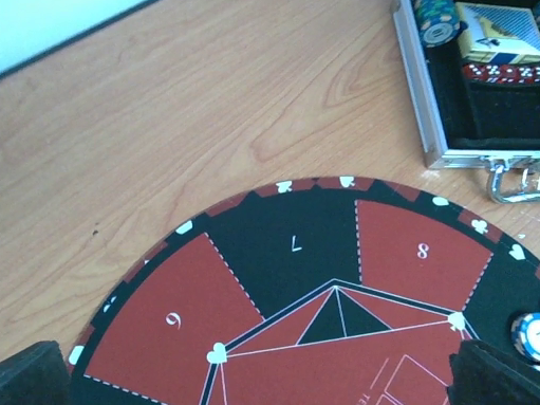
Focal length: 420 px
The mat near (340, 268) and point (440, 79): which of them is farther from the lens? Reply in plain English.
The more distant is point (440, 79).
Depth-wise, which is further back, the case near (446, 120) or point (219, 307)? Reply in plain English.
The case near (446, 120).
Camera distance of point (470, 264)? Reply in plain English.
37.5 centimetres.
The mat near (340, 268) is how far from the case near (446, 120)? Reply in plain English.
About 19.0 centimetres, straight-line.
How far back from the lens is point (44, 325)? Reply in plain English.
Estimated at 30.4 centimetres.
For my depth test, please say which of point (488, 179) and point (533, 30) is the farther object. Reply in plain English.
Point (533, 30) sits farther back.
